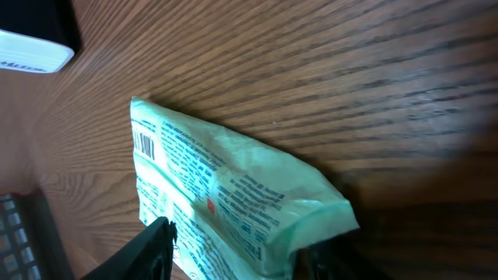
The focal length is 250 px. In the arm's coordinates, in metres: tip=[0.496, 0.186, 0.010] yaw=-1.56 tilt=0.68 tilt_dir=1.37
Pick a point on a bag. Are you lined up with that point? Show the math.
Bag: pixel (253, 205)
Going straight down, the gripper lands at: (246, 231)
Error right in the image ≈ 0.008 m
Error up in the image ≈ 0.017 m
Image right, in the arm's axes = (cos(yaw), sin(yaw)) = (cos(-1.56), sin(-1.56)) = (0.011, -1.000)
Image up, in the arm's axes = (-sin(yaw), cos(yaw)) = (1.000, 0.011)
Move = error right × image right + error up × image up = 0.008 × (0.011, -1.000) + 0.017 × (1.000, 0.011) = (0.017, -0.008) m
New position = tip + move = (0.496, 0.186) + (0.017, -0.008) = (0.513, 0.178) m
Distance to move = √(0.017² + (-0.008)²) = 0.019 m
Lined up (within 0.02 m)? 0.019 < 0.02, so yes
